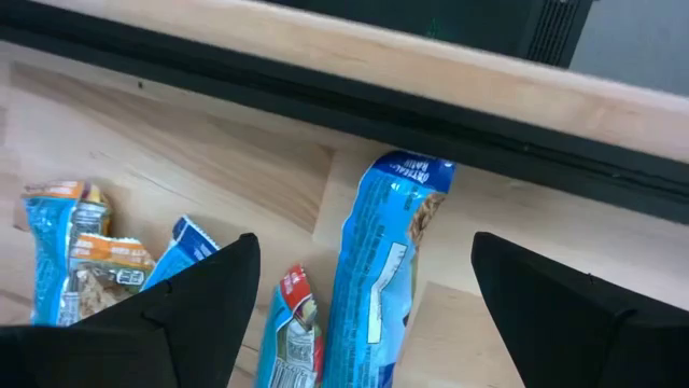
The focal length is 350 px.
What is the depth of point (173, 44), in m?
0.14
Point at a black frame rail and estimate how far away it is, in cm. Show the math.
Location: (637, 181)
Edges: (340, 129), (353, 81)
Size in the image = sqrt((353 - 340)**2 + (129 - 81)**2) = 50 px
Real size ~ 1.8 cm
Distance = focal length * real size / size in the image = 350 * 1.8 / 50 = 12.6 cm
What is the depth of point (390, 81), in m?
0.14
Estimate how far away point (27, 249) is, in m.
0.19
